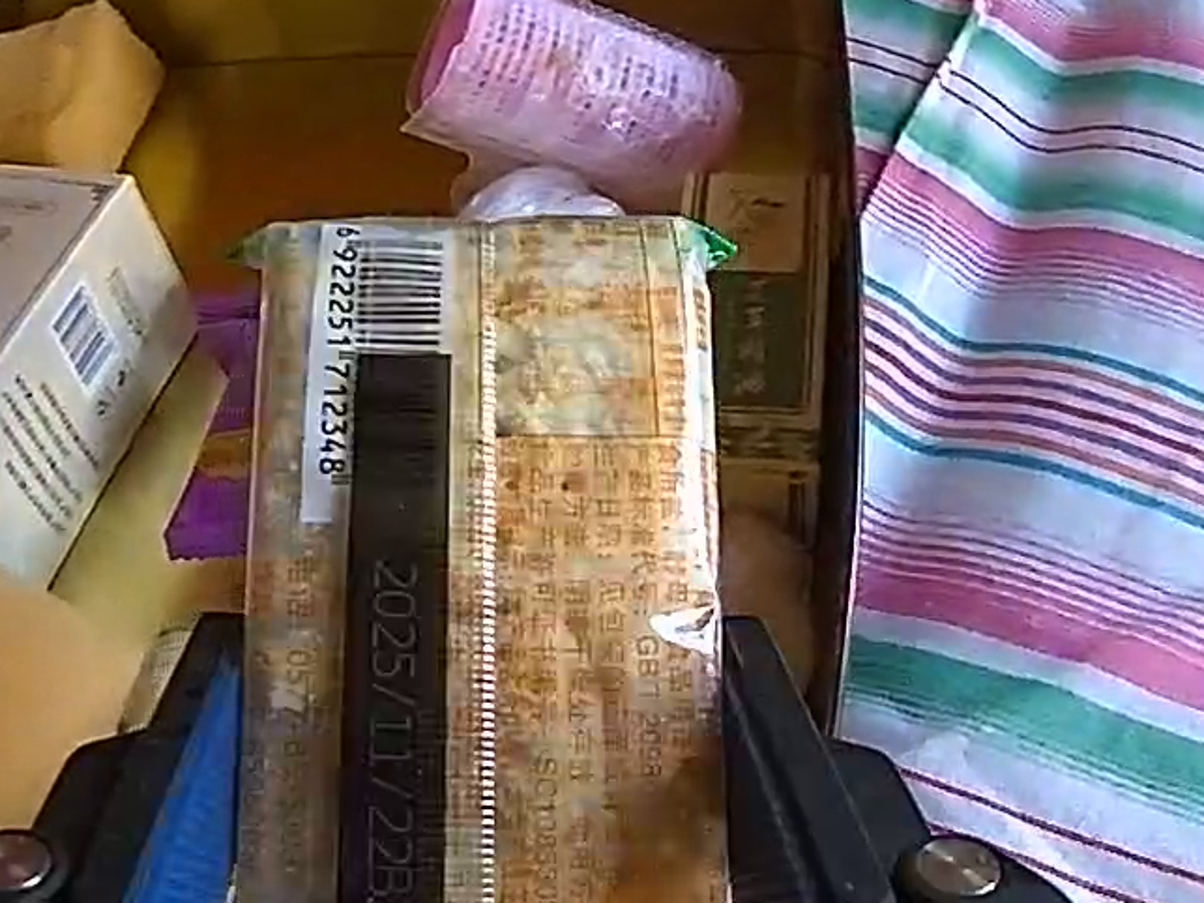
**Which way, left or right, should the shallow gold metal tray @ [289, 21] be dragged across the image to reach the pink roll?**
right

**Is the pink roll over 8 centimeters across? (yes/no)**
no

